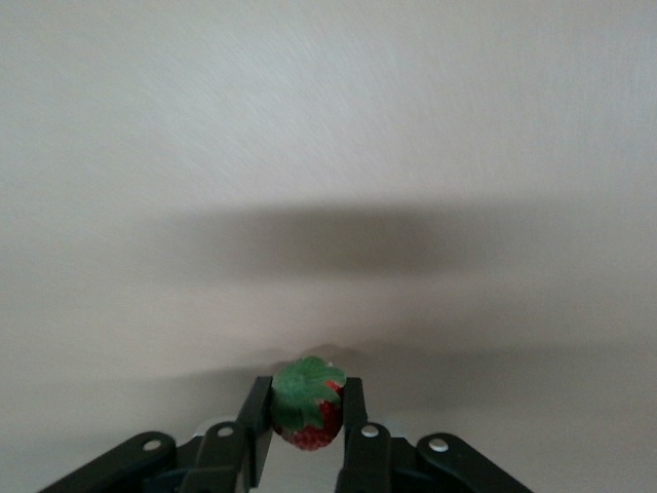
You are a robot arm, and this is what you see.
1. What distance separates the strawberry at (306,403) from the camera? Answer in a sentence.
In this image, the depth of the strawberry at (306,403) is roughly 137 millimeters.
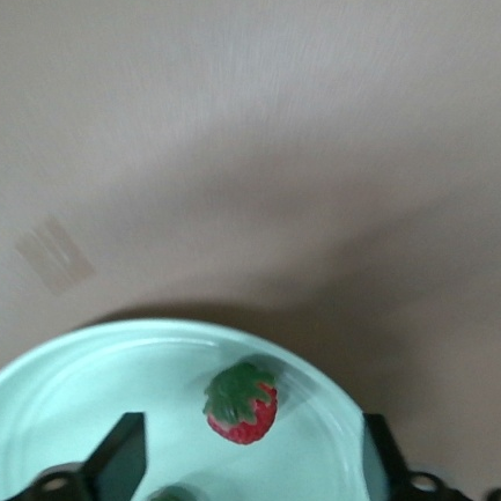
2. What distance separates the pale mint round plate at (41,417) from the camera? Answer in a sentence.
In this image, the depth of the pale mint round plate at (41,417) is roughly 199 millimeters.
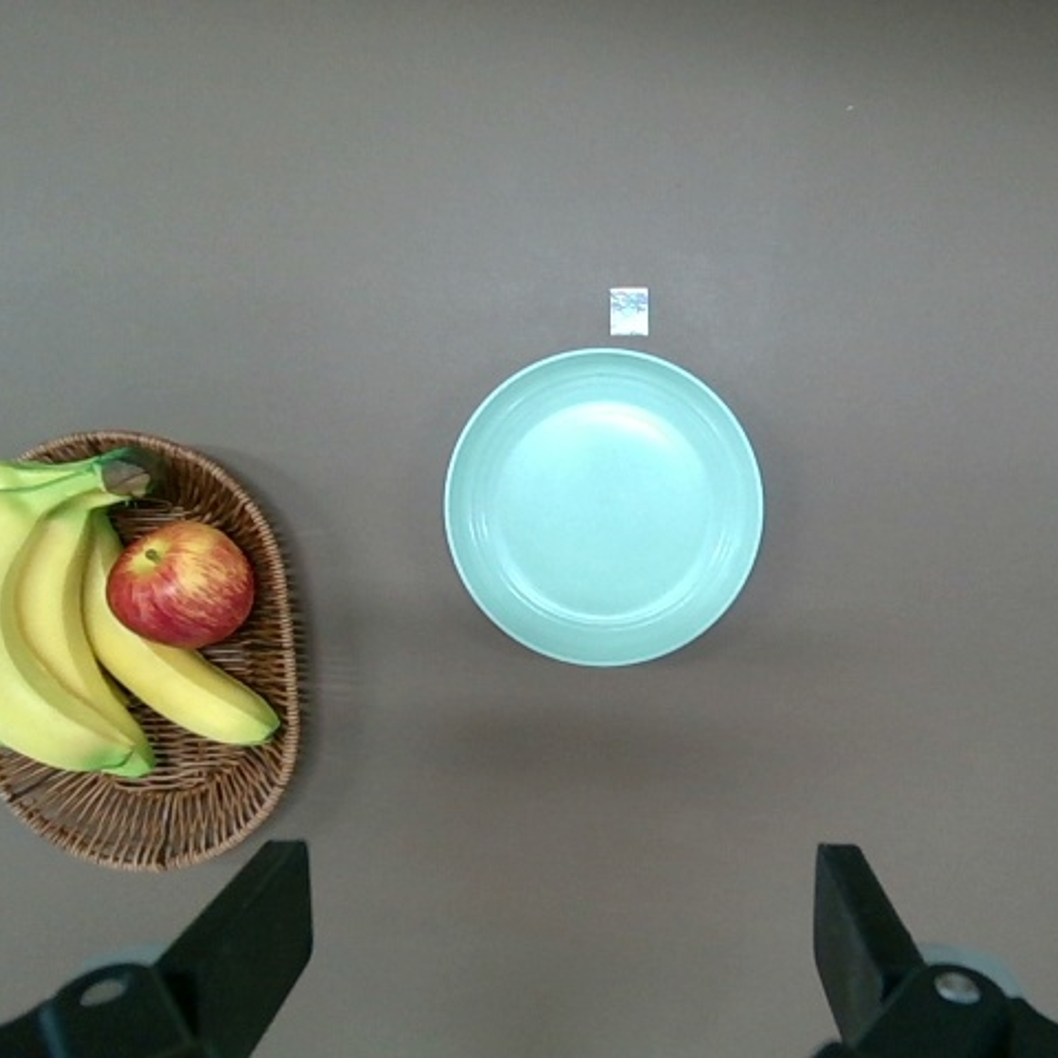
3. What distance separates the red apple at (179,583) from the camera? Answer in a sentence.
In this image, the depth of the red apple at (179,583) is roughly 484 millimeters.
